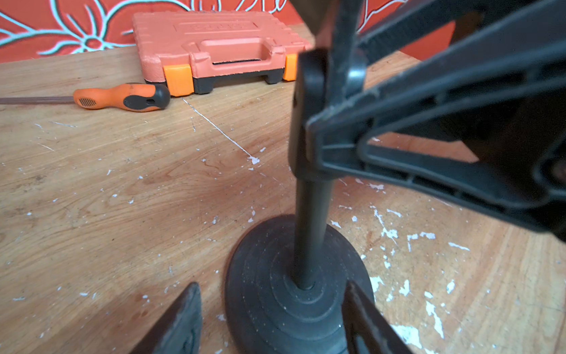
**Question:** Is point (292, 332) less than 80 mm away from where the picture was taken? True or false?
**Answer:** false

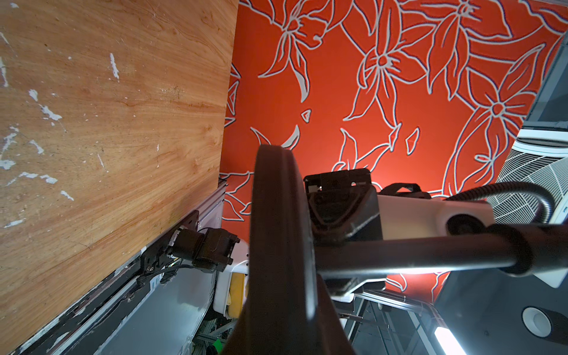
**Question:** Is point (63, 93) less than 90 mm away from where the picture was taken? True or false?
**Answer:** false

